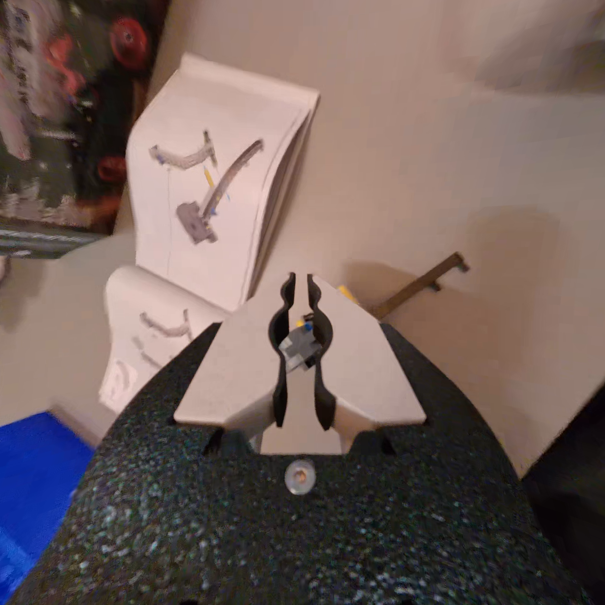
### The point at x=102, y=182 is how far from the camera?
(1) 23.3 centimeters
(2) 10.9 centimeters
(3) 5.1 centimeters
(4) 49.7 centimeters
(1)

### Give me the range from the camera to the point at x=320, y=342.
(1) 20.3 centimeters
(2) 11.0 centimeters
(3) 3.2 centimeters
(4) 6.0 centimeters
(2)

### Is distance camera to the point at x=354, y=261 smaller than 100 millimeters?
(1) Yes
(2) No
(2)

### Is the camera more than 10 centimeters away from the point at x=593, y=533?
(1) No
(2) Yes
(2)

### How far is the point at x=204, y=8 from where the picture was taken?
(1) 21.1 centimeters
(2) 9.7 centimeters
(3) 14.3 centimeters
(1)

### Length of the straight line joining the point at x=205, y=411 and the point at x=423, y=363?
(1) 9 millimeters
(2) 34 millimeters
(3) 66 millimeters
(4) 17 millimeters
(3)

